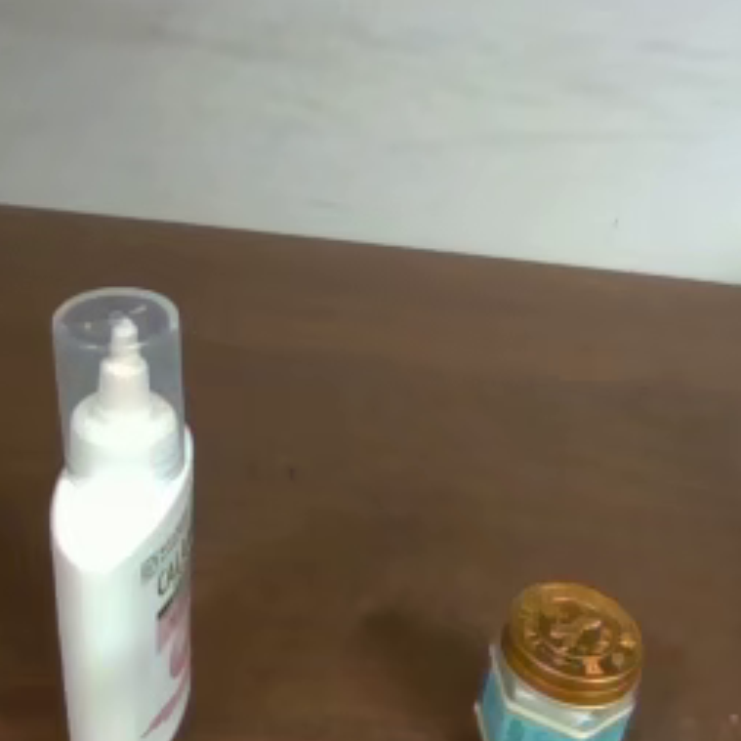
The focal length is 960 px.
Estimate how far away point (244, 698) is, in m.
0.30
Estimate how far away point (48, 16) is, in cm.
58.2
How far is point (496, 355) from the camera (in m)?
0.52
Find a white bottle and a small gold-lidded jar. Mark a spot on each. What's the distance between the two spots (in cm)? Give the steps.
White bottle: pixel (124, 484), depth ≈ 22.6 cm
Small gold-lidded jar: pixel (555, 704), depth ≈ 26.3 cm
Difference across the image ≈ 12.9 cm
Depth difference = 26.3 − 22.6 = 3.7 cm
Total distance = √(difference across the image² + depth difference²) = √(12.9² + 3.7²) = 13.4 cm
